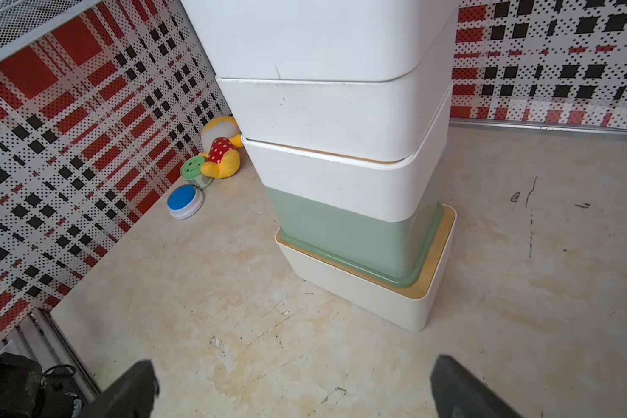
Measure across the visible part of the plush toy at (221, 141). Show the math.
Physical size ≈ 15.9 cm
Edge pixels: (219, 178), (223, 116)
Size in pixels = √((223 - 219)² + (178 - 116)²) = 62 px
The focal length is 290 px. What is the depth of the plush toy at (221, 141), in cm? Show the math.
Distance from the camera = focal length × physical size / size in pixels = 290 × 15.9 / 62 = 74.4 cm
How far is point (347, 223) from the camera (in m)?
0.292
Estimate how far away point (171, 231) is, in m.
0.664
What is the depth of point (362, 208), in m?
0.258
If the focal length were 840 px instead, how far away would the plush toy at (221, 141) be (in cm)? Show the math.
Distance from the camera = focal length × physical size / size in pixels = 840 × 15.9 / 62 = 215.4 cm
